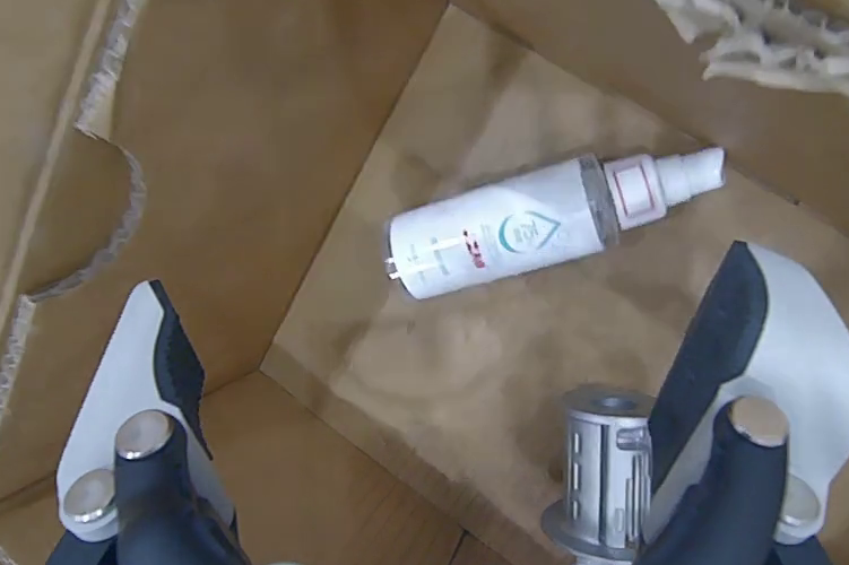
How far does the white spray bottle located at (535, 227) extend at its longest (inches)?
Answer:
Measured end to end, the white spray bottle located at (535, 227) is approximately 5.5 in.
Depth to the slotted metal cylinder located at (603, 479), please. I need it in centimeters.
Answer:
From the lens, the slotted metal cylinder located at (603, 479) is about 20.7 cm away.
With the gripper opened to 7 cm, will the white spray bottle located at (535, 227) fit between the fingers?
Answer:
yes
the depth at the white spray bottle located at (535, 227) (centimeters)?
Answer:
The white spray bottle located at (535, 227) sits 21.1 cm from the camera.
